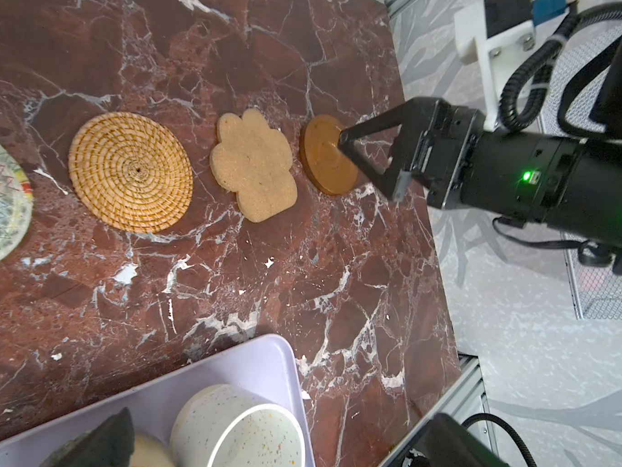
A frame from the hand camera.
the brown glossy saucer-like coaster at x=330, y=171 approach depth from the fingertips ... 38.4cm
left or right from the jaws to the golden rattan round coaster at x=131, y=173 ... left
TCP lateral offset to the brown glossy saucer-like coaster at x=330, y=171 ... 7.9cm right
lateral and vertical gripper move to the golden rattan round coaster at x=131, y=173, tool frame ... 13.4cm left / 2.5cm up
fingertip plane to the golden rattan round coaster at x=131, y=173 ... 22.6cm
